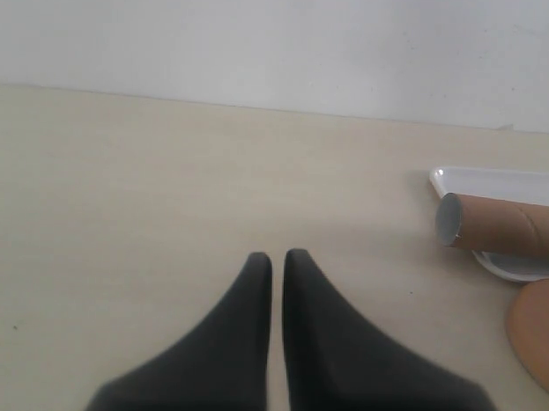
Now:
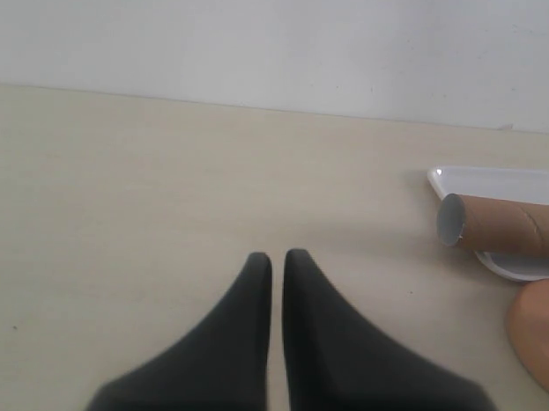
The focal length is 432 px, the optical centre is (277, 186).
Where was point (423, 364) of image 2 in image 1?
on the gripper
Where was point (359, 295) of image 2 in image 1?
[359, 295]
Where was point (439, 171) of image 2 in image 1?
[440, 171]
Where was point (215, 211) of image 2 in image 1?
[215, 211]
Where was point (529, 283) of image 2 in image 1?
[528, 284]
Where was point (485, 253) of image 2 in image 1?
[483, 254]
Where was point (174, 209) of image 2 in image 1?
[174, 209]
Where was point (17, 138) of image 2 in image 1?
[18, 139]
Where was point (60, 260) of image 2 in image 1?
[60, 260]
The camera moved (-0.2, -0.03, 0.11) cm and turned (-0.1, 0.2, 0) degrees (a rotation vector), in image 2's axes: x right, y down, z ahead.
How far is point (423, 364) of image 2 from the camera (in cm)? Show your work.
Same point in image 1: it moves with the camera, so can't triangulate
Depth by eye ≈ 6.5 cm
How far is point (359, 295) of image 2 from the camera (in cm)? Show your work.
Same point in image 1: (359, 295)
Lens distortion: small
With the camera's turn undone = (359, 295) rotated by (0.1, -0.2, 0) degrees = (357, 294)
Disparity in x = 357 - 359 = -2 px, too small to triangulate
Depth by eye ≈ 36.2 cm
